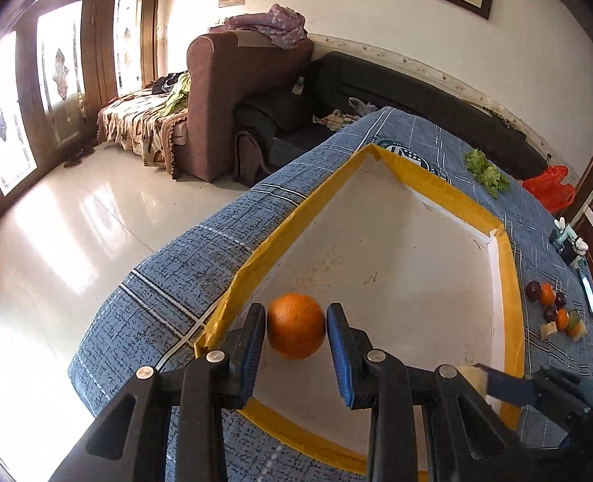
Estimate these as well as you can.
Input: How far from the camera would you say the yellow-rimmed white tray at (466, 208) is in millimetres?
Output: 269
Input: Is point (333, 199) further back in the scene than point (112, 339)? (Y/N)
Output: Y.
Input: how much deeper in the frame is point (442, 66) than point (439, 361)
Answer in millimetres.
Output: 928
